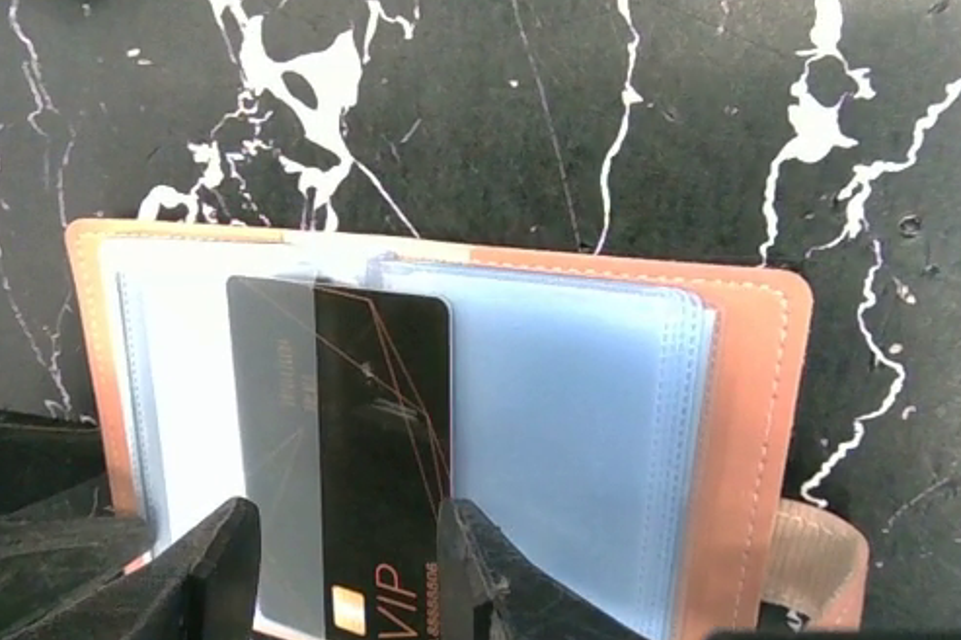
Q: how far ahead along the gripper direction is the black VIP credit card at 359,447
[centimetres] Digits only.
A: 2.7
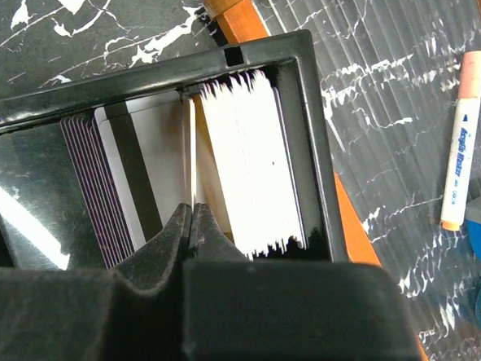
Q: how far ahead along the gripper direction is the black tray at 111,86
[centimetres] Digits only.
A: 2.3
